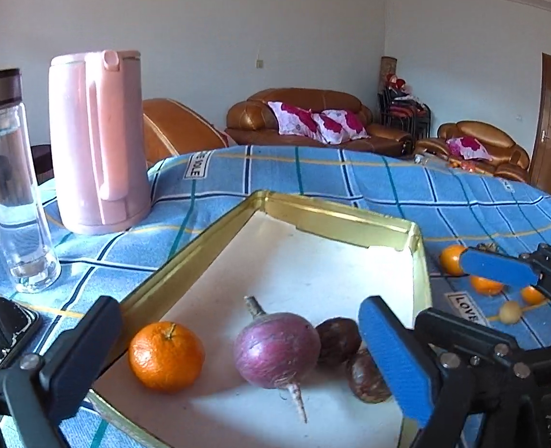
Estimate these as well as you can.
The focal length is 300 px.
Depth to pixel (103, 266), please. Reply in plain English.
It's roughly 0.9 ft from the lens.
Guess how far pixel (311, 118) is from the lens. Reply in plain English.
About 8.4 ft from the camera.
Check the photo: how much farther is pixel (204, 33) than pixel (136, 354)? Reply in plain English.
Pixel (204, 33) is 6.6 ft farther back.
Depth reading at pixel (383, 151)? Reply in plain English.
Maybe 9.4 ft.
